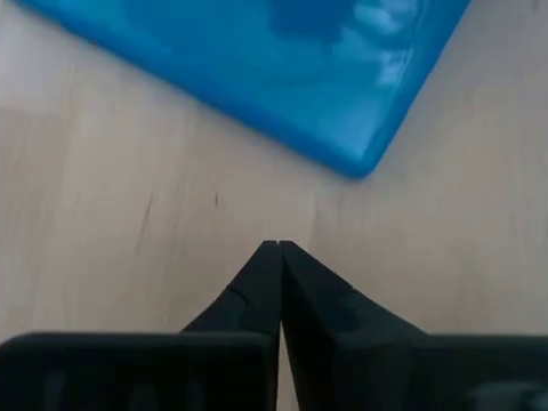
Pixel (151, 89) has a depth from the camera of 13 cm.
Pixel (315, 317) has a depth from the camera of 7 cm.
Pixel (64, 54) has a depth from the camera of 14 cm.
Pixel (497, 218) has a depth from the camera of 12 cm.
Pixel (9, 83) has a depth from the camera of 14 cm.
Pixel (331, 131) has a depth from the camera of 12 cm.
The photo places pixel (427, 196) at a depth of 12 cm.
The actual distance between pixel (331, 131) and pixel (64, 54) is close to 11 cm.
